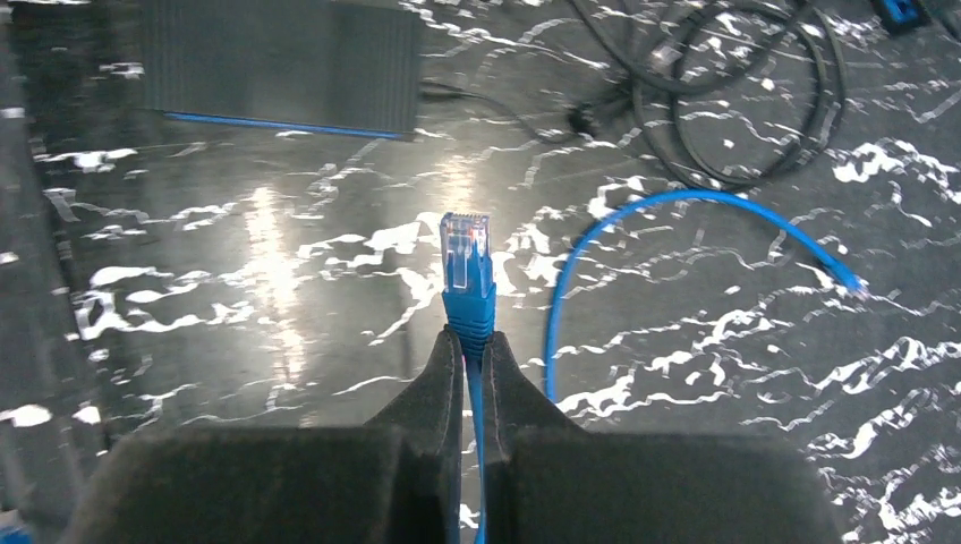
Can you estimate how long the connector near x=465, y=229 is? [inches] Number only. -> 1.5
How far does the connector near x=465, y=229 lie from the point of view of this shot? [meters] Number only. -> 0.124
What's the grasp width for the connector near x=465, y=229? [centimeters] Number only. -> 1.4
